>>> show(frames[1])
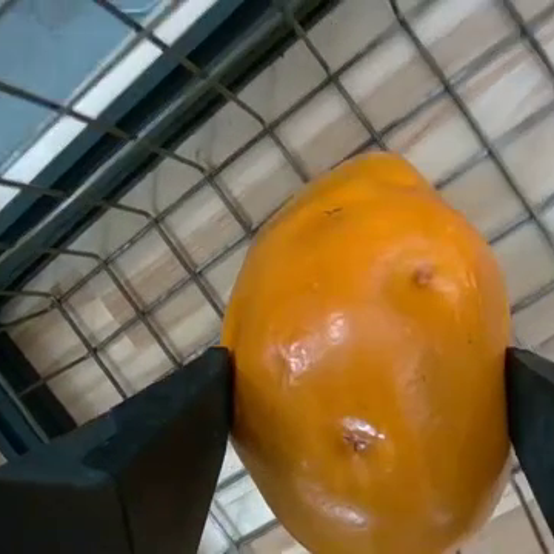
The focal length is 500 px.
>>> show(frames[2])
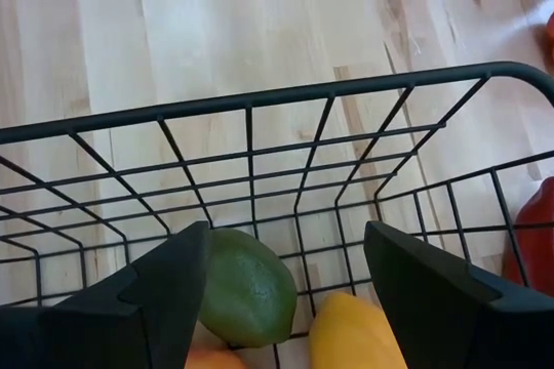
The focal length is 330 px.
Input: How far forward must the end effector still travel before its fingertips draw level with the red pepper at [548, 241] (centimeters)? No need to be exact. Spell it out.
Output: eight centimetres
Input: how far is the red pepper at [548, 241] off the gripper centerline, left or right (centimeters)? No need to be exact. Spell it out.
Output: right sixteen centimetres
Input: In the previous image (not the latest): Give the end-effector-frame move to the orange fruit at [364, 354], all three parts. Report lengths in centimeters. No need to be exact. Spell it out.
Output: left zero centimetres; up one centimetre; back two centimetres
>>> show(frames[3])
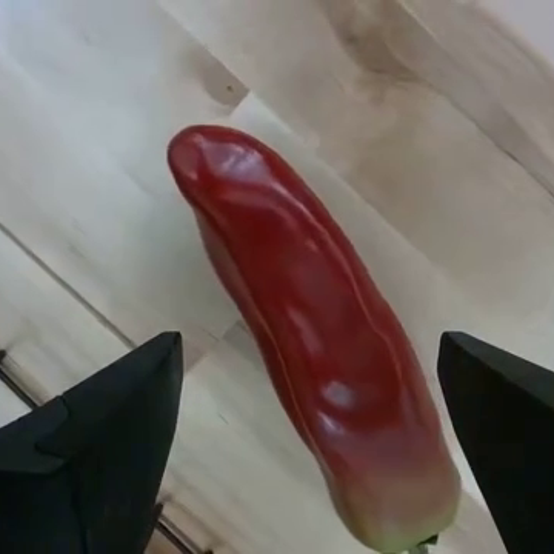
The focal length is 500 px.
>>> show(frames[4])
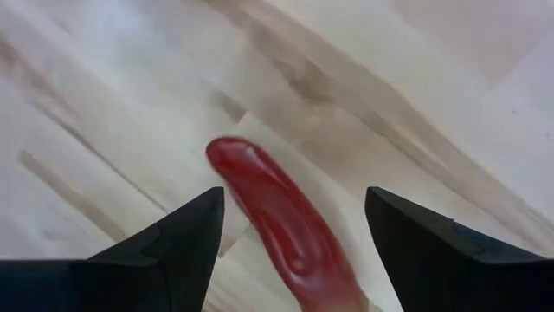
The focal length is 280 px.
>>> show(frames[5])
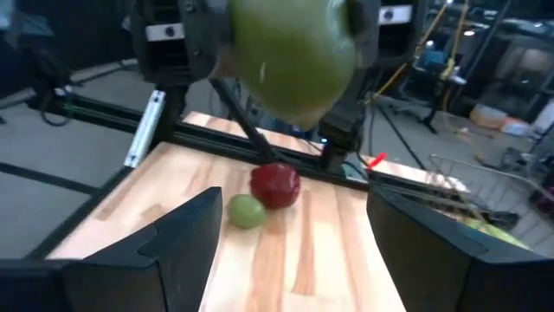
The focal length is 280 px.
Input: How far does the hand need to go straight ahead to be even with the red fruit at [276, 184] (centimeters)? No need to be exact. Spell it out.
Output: thirty-one centimetres
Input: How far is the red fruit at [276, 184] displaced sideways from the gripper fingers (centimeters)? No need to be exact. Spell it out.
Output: left one centimetre
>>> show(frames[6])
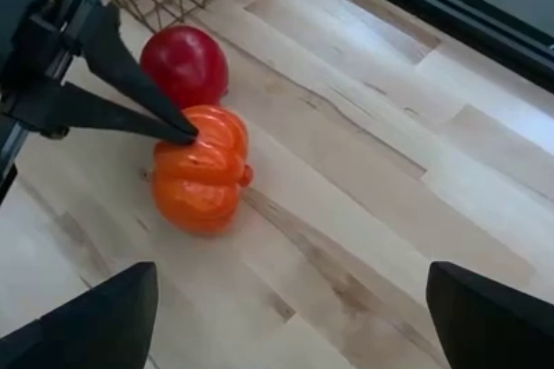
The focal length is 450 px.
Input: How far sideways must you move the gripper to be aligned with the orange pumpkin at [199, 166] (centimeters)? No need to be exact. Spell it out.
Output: left five centimetres
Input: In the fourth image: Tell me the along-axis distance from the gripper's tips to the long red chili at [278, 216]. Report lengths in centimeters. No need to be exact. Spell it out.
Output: three centimetres
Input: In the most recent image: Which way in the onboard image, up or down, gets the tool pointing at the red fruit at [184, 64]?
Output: up
